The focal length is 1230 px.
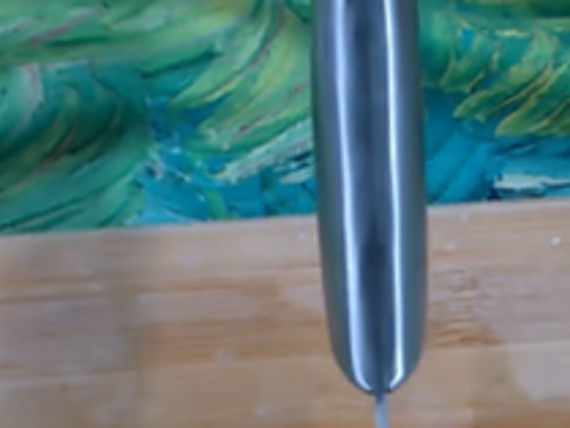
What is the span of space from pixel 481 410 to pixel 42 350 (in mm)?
105

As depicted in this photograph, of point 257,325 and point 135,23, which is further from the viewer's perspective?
point 135,23

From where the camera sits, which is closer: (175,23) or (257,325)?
(257,325)

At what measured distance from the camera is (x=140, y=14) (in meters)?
0.368

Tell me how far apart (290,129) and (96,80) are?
51 mm

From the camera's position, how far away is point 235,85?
1.186ft

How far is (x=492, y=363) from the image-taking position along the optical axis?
12.77 inches

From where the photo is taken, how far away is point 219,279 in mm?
338

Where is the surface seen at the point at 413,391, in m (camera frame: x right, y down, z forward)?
(0.027, 0.041, 0.325)

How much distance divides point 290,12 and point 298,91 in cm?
2.0

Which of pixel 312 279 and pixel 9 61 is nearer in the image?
pixel 312 279

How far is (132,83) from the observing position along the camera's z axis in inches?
14.37

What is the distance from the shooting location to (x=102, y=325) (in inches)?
13.33

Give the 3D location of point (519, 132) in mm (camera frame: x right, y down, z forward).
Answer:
(55, -20, 348)

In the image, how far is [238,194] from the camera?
35.8 centimetres

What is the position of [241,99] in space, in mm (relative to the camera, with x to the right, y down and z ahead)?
(-14, -29, 361)

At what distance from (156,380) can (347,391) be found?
0.045 metres

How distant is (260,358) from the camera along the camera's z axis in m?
0.332

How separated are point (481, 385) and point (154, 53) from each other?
121 mm

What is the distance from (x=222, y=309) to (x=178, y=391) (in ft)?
0.071

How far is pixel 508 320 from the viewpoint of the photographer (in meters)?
0.327
